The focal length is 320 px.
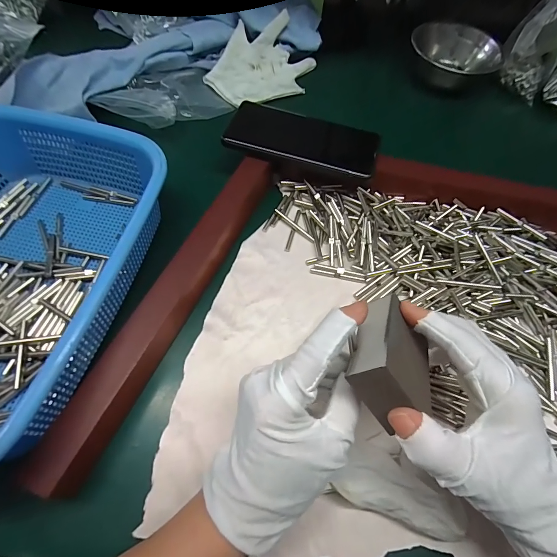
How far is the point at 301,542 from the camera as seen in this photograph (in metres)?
0.220

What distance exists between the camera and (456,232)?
324 mm

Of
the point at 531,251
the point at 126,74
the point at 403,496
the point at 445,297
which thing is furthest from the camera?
the point at 126,74

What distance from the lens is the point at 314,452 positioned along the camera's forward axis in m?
0.170

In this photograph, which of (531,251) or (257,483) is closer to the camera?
(257,483)

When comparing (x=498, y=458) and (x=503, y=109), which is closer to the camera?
(x=498, y=458)

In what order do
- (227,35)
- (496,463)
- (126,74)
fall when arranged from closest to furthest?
(496,463)
(126,74)
(227,35)

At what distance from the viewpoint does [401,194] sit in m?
0.356

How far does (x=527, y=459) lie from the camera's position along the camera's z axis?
16.4 centimetres

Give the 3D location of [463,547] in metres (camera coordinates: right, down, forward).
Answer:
(0.125, 0.181, 0.220)

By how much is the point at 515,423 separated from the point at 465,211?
24.2 cm

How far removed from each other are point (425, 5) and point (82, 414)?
28.80 inches

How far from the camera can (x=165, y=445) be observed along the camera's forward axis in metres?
0.241

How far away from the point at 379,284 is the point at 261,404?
0.186m

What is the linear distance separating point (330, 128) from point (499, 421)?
30.5 centimetres

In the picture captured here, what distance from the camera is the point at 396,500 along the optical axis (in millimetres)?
215

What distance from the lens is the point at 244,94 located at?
0.433 metres

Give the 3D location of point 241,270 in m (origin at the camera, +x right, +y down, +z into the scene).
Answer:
(-0.036, -0.008, 0.317)

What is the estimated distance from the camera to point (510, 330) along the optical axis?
0.290m

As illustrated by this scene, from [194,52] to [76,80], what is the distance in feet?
0.529

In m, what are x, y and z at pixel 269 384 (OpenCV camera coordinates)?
(-0.005, 0.055, 0.170)

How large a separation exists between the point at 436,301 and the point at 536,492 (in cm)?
15.9
